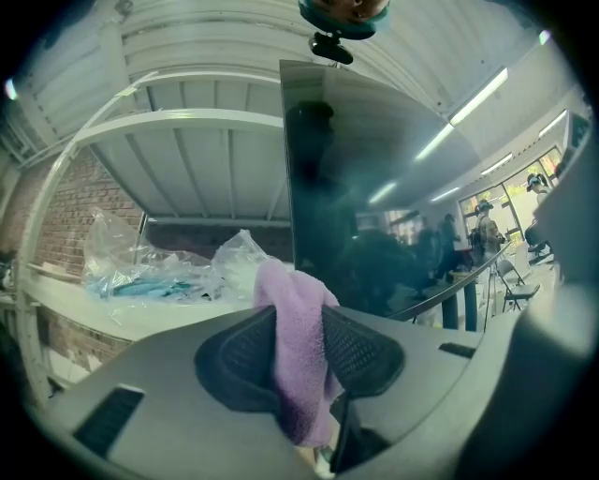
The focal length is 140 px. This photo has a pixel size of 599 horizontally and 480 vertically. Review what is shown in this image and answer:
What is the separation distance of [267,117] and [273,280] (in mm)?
384

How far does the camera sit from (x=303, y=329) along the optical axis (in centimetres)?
10.0

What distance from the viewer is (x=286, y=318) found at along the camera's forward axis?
0.333ft

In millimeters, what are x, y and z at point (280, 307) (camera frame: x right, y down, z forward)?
(-14, 54, 103)

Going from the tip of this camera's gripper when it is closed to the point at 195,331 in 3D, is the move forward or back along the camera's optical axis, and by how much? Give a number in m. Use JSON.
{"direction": "back", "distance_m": 0.051}

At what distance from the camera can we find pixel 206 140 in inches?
11.67

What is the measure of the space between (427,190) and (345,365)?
24.2cm

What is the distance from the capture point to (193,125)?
242mm

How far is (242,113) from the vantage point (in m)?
0.268

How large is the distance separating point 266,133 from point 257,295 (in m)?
0.359

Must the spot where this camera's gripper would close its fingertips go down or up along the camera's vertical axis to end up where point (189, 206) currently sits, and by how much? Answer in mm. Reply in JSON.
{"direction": "up", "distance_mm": 216}

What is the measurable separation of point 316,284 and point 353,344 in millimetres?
54

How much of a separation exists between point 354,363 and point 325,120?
282mm

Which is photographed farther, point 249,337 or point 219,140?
point 219,140

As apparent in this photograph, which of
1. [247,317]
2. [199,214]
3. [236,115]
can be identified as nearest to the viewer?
[247,317]

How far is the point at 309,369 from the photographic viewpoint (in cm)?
9.4

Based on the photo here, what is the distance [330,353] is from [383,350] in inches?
2.22

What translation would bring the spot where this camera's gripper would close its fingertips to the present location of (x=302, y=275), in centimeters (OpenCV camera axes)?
(-0.4, -2.2, 0.8)

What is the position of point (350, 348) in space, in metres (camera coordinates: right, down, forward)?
(0.033, 0.068, 0.072)

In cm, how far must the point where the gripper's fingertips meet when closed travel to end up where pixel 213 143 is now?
44.5

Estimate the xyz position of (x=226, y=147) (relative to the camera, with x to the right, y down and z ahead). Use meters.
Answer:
(-0.200, -0.255, 0.334)

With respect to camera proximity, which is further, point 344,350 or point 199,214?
point 199,214

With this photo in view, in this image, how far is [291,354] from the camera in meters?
0.097

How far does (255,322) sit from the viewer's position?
85mm

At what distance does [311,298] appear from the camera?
109 millimetres

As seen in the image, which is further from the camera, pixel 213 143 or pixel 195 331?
pixel 213 143

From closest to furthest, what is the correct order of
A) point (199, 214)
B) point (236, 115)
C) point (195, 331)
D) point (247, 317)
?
point (195, 331)
point (247, 317)
point (236, 115)
point (199, 214)
